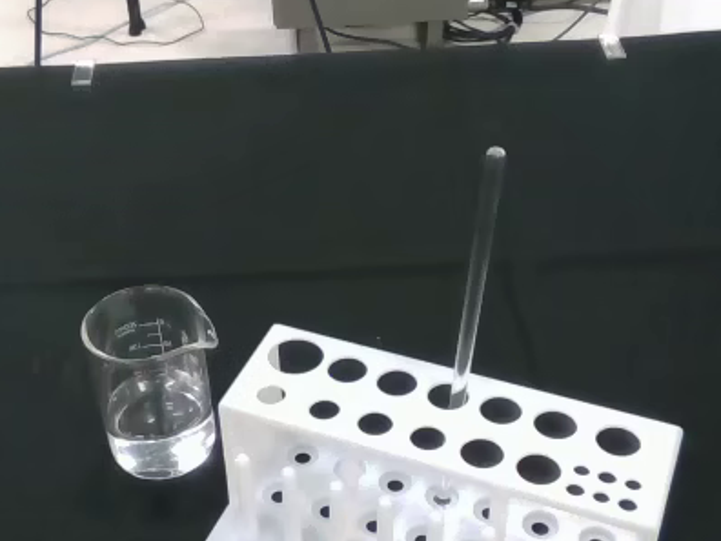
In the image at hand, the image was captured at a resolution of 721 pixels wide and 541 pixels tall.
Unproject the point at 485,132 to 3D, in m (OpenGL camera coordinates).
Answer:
(0.107, 0.119, -0.965)

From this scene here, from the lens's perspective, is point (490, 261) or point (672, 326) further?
point (490, 261)

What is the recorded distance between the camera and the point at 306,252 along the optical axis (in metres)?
0.83

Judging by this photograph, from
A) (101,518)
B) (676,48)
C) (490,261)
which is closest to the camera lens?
(101,518)

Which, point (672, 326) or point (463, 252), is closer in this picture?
point (672, 326)

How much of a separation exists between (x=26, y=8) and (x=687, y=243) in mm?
2401

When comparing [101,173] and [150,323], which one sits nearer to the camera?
[150,323]

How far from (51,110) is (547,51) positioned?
0.47m

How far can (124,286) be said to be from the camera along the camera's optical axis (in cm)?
79.9

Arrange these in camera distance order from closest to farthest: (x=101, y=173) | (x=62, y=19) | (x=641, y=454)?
(x=641, y=454) → (x=101, y=173) → (x=62, y=19)

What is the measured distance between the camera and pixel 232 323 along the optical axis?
30.16 inches

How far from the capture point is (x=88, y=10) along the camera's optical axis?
285.5 cm

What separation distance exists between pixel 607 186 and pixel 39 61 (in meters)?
1.82

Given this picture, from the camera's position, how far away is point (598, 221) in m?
0.86

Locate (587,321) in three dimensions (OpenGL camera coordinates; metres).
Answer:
(0.155, -0.035, -0.767)

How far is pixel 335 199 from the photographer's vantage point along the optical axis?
34.82 inches

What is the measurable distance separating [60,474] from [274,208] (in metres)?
0.30

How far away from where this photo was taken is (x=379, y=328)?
76.2 centimetres

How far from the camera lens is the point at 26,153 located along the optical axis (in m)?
0.94

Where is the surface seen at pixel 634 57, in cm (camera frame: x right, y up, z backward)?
(25.6, 19.9, -106.7)

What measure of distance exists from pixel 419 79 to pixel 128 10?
1837 mm

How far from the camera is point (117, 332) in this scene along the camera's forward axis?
2.127 ft

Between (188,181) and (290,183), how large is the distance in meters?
0.08
